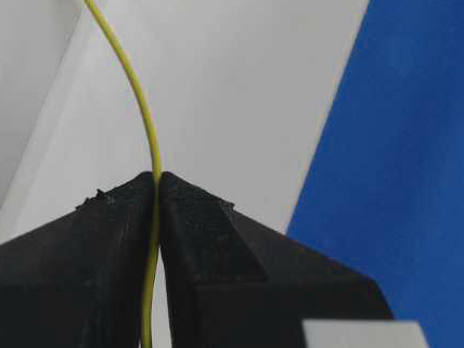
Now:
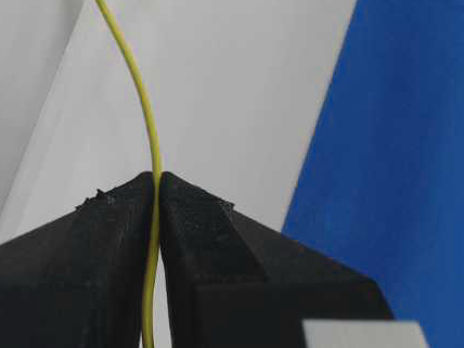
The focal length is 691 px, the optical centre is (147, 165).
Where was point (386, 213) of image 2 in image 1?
[446, 53]
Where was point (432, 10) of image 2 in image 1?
out of view
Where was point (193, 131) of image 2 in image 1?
out of view
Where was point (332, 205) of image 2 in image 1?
[394, 42]
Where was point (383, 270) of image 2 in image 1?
[442, 110]
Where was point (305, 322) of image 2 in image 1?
on the gripper
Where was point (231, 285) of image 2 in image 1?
on the gripper
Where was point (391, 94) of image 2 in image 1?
out of view
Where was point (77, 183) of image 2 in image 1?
out of view
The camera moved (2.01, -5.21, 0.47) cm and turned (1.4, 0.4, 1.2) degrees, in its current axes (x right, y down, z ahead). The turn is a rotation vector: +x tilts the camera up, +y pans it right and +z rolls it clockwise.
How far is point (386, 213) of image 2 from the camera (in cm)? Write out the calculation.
In image 1: (446, 53)
Lens distortion: small
Corrected for the turn = (446, 53) rotated by (-1.4, -0.4, -1.2) degrees = (437, 64)
Disparity in y = 64 - 213 = -149 px
Pixels from centre = 64 - 165 = -101 px
Depth = (focal length * move down - pixels from centre * move ahead) / disparity = (691 * (-5.21) - (-101) * 0.47) / (-149) = (-3600.11 - (-47.47)) / (-149) = -3552.64 / (-149) = 23.8 cm
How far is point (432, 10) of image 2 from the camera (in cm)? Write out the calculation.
In image 1: out of view, so can't triangulate
Estimated depth: about 24.0 cm
